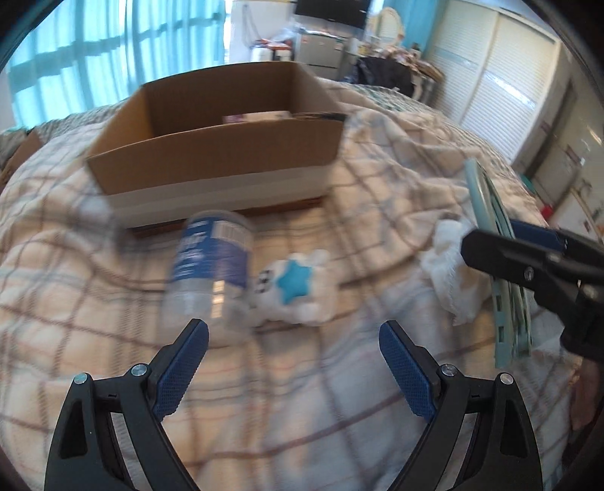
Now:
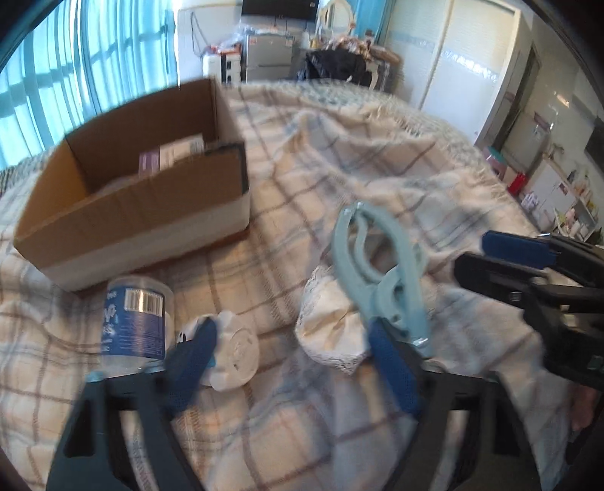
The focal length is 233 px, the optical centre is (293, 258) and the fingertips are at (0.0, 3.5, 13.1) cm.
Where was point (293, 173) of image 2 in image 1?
[361, 160]
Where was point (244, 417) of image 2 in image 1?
[317, 360]
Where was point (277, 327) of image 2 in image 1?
[352, 279]
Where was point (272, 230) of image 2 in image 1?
[345, 202]
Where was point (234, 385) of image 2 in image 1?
[321, 319]
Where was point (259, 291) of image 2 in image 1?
[334, 249]
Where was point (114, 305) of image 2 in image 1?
[202, 232]
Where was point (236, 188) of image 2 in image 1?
[330, 154]
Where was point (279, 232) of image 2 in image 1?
[351, 204]
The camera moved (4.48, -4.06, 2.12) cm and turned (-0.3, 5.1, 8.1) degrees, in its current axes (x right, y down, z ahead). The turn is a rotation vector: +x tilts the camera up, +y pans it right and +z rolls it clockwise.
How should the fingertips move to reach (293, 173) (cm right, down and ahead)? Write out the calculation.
In image 1: (361, 160)
Lens distortion: too large to triangulate
Depth: about 26.0 cm
Right of the camera: about 0.1 cm
Down from the camera: about -10.0 cm
From the fingertips = (right, down, depth) - fingertips = (0.1, -10.0, 26.0) - (0.0, 3.5, 13.1) = (0.1, -13.5, 12.9) cm
If I closed now, would that point be between the fingertips? no
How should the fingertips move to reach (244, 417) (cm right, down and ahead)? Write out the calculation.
In image 1: (317, 360)
Lens distortion: too large to triangulate
Depth: about 12.7 cm
Right of the camera: about -3.3 cm
Down from the camera: about 10.7 cm
From the fingertips = (right, down, depth) - fingertips = (-3.3, 10.7, 12.7) - (0.0, 3.5, 13.1) = (-3.3, 7.2, -0.4) cm
If I closed now, would that point be between the fingertips? no
